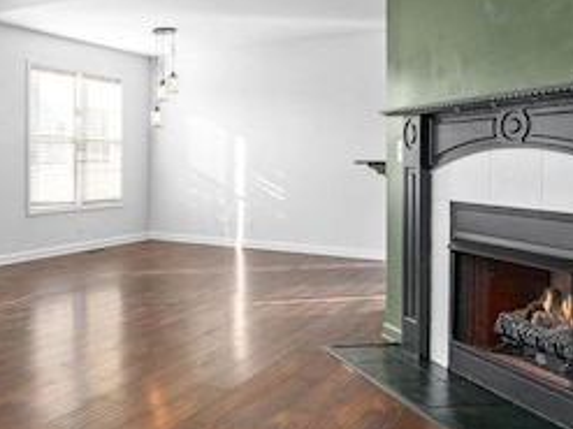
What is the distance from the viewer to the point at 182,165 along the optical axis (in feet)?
29.8

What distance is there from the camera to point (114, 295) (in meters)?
5.64

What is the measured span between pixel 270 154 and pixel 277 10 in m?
2.38

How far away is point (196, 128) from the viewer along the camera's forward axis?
891cm

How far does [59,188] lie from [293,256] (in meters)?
2.85

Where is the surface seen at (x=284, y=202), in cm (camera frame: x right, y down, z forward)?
(-8, -15, 841)

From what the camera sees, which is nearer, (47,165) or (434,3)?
(434,3)

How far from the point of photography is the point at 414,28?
4.12 meters

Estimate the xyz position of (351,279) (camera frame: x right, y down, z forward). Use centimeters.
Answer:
(54, 58, 669)

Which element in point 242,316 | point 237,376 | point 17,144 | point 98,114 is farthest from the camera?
point 98,114

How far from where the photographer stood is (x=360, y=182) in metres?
7.93

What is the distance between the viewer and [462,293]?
3.86 meters

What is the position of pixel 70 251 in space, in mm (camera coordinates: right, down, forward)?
(-2586, 451, 7915)

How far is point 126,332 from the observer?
4.48m

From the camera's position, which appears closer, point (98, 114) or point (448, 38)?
point (448, 38)

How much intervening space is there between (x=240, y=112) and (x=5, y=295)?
407cm

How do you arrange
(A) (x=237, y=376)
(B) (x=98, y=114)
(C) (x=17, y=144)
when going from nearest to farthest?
(A) (x=237, y=376) < (C) (x=17, y=144) < (B) (x=98, y=114)

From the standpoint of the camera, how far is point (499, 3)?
3455mm

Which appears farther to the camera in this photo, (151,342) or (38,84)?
(38,84)

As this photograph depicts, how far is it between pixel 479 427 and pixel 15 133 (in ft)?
18.6

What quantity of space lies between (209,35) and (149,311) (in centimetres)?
379

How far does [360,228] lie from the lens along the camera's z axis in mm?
7995

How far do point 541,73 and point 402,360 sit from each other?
169 cm
